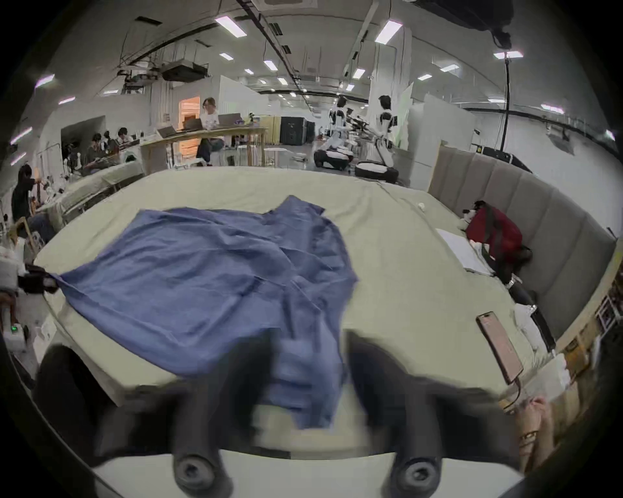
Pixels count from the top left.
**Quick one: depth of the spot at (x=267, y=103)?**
245.7 in

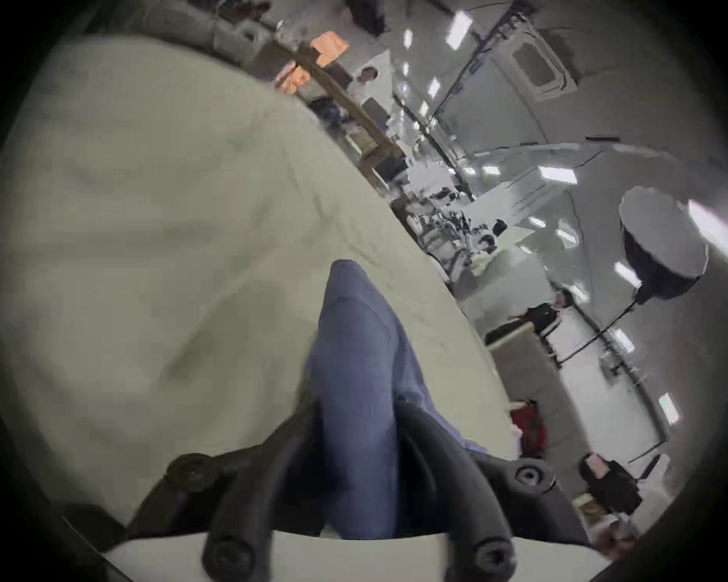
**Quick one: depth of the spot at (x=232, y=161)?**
7.2 in

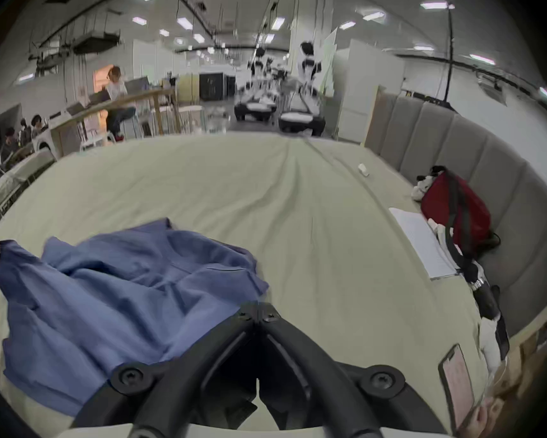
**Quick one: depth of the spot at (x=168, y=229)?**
10.4 in

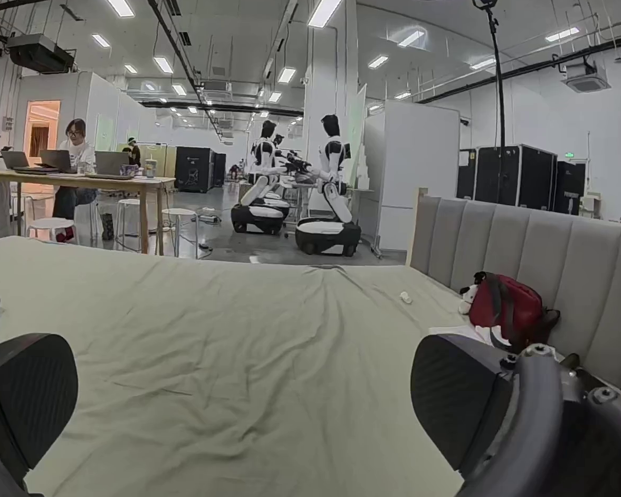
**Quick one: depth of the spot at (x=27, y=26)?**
136.2 in

